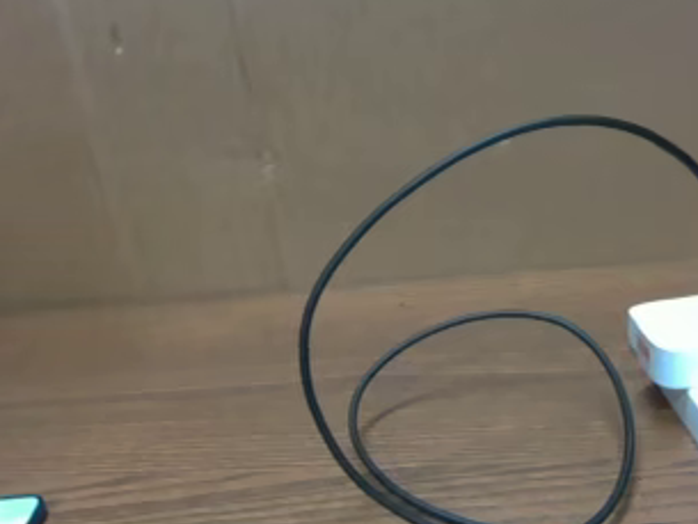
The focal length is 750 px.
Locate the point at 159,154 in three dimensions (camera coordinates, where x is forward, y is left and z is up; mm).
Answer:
(631, 159, 89)

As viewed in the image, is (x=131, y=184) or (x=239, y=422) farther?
(x=131, y=184)

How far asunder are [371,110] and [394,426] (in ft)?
0.87

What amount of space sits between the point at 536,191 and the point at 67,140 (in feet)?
1.29

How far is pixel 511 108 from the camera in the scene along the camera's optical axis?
0.57 meters

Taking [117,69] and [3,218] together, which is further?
[3,218]

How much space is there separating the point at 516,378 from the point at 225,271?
0.30 meters

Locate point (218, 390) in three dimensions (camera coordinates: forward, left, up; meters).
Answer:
(0.513, 0.091, -0.090)

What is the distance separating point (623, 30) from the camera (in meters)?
0.54

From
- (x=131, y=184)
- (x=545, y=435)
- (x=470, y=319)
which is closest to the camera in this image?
(x=545, y=435)

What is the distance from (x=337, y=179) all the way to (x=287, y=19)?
12.8 centimetres

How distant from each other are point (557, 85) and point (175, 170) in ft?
1.03

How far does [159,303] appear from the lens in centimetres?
67.9

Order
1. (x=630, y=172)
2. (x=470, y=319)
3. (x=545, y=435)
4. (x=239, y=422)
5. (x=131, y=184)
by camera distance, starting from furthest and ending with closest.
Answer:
(x=131, y=184) > (x=630, y=172) > (x=470, y=319) > (x=239, y=422) > (x=545, y=435)

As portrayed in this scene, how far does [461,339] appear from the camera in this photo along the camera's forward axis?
0.53m

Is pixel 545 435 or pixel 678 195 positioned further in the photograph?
pixel 678 195

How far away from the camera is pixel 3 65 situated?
62.2 centimetres

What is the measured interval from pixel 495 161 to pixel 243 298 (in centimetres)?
24.5

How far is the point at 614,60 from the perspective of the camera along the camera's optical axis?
1.806ft

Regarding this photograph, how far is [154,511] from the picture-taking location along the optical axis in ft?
1.31

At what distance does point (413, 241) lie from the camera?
2.054ft

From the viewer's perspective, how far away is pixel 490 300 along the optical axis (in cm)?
57.7

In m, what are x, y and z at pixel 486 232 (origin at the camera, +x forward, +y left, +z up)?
(0.614, -0.113, 0.024)
